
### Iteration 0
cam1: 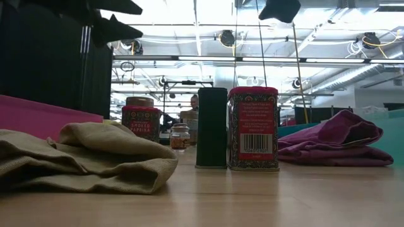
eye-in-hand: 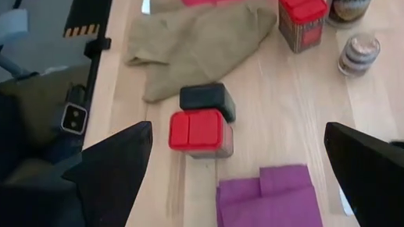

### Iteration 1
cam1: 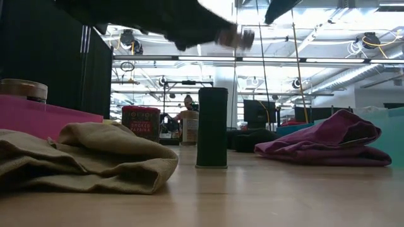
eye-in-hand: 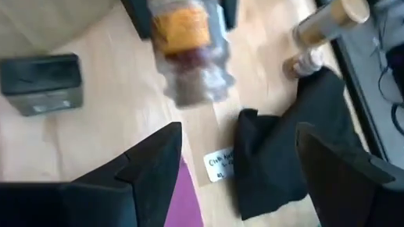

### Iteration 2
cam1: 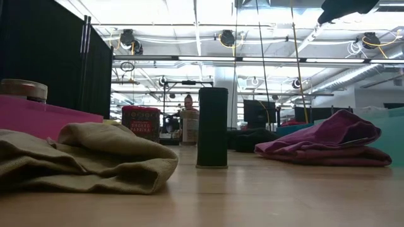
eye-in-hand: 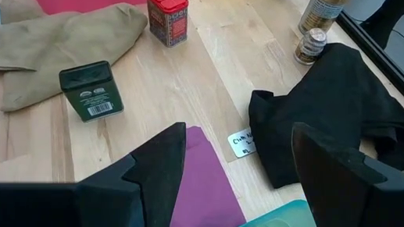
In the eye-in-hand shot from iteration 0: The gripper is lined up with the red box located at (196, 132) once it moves 3.3 centimetres to the left and 9.7 centimetres down.
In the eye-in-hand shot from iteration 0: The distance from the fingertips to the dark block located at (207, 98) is 20.1 centimetres.
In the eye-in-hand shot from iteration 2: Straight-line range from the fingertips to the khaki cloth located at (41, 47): 40.3 centimetres.
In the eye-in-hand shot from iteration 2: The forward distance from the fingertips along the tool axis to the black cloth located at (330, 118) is 22.6 centimetres.
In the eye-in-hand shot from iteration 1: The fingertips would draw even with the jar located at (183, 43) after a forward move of 2.5 centimetres.
